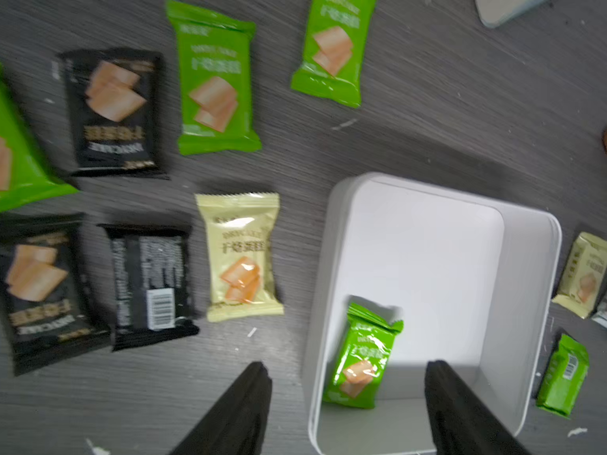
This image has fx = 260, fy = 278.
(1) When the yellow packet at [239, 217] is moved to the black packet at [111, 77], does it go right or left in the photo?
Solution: left
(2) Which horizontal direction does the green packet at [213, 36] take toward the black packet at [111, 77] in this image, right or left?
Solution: left
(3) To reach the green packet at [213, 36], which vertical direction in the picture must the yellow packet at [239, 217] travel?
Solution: up
